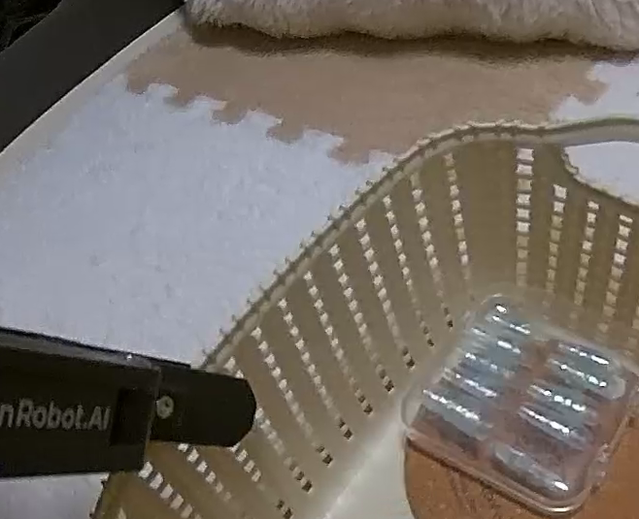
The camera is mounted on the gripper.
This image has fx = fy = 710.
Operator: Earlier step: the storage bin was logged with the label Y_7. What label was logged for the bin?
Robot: Y_7
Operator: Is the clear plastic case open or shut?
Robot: The clear plastic case looks shut.
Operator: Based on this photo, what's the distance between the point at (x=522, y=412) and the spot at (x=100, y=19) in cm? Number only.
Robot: 42.3
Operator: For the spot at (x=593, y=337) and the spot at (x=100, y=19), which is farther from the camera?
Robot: spot at (x=100, y=19)
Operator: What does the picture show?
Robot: A dark robot gripper is beside a beige plastic basket holding a clear case of shiny cylindrical items, on a white and tan interlocking mat.
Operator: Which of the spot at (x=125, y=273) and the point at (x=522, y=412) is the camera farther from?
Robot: spot at (x=125, y=273)
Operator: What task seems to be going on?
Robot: Putting items in or taking them from a basket
